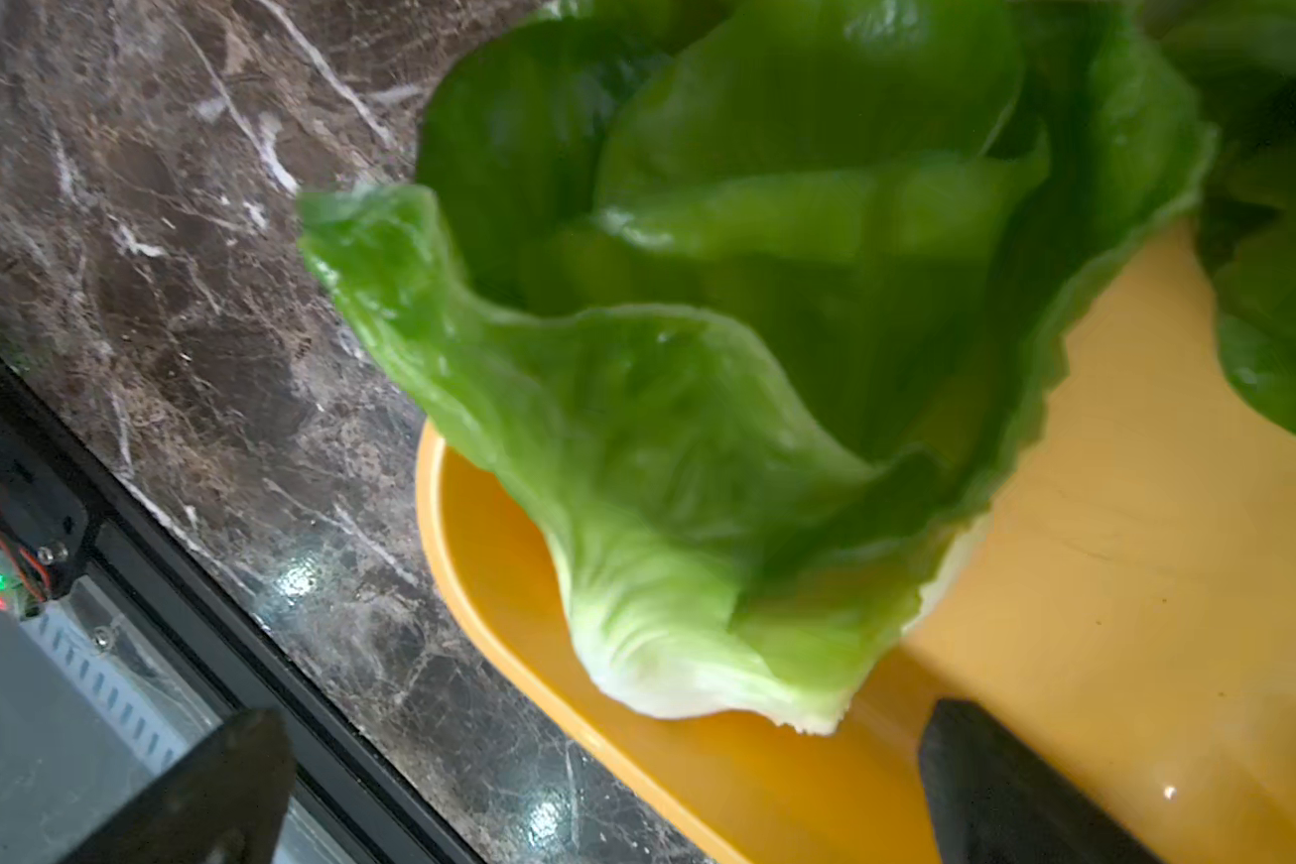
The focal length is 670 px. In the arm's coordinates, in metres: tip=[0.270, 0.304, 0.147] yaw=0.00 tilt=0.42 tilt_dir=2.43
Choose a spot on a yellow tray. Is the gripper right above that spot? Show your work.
Yellow tray: pixel (1270, 654)
Where the gripper would land: (655, 630)
Error right in the picture: about 0.145 m
Error up in the picture: about -0.038 m
Picture right, in the arm's axes = (cos(yaw), sin(yaw)) = (cos(0.00), sin(0.00)) = (1.000, 0.000)
Picture up, in the arm's axes = (-sin(yaw), cos(yaw)) = (0.000, 1.000)
Move = error right * picture right + error up * picture up = 0.145 * (1.000, 0.000) + (-0.038) * (0.000, 1.000) = (0.145, -0.038) m
Target = tip + move = (0.270, 0.304) + (0.145, -0.038) = (0.415, 0.266) m
Length of the move = sqrt(0.145^2 + (-0.038)^2) = 0.150 m
Lined up (within 0.02 m)? 0.150 >= 0.02, so no
